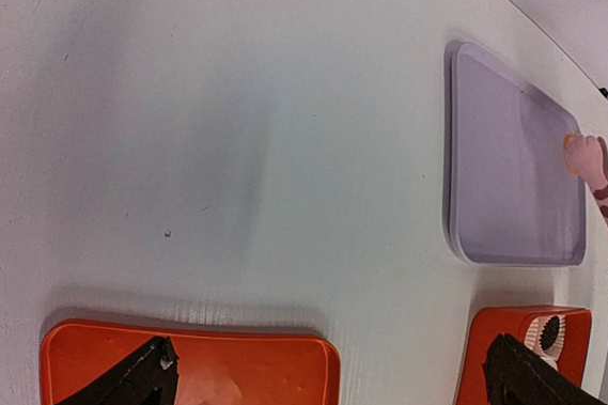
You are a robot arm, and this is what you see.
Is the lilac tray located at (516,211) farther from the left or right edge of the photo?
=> left
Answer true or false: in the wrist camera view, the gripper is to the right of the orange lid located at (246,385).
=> true
